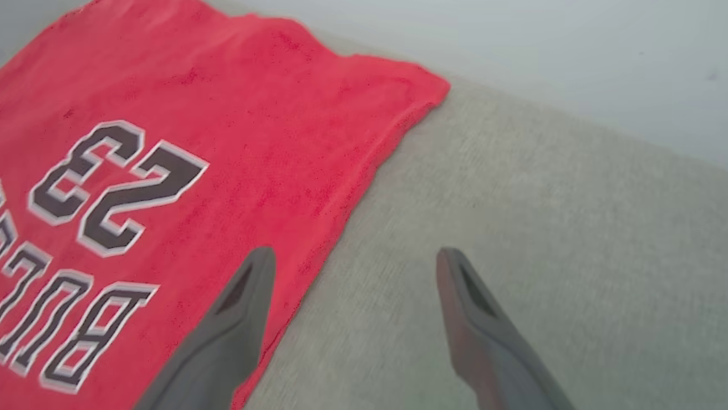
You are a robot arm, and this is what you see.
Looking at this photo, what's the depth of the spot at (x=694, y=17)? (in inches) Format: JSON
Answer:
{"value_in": 13.1}
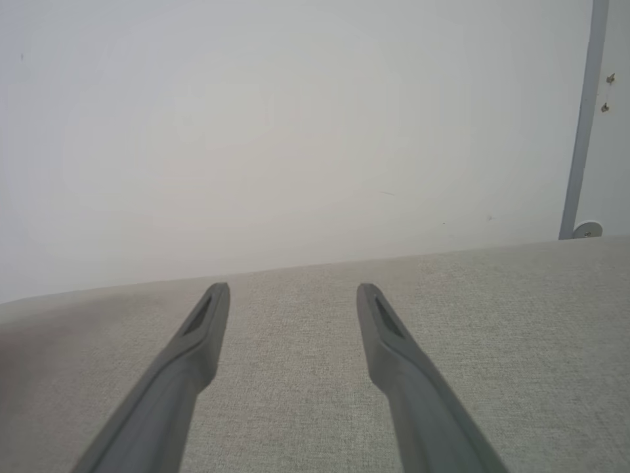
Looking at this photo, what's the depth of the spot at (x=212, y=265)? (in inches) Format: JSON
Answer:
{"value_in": 22.7}
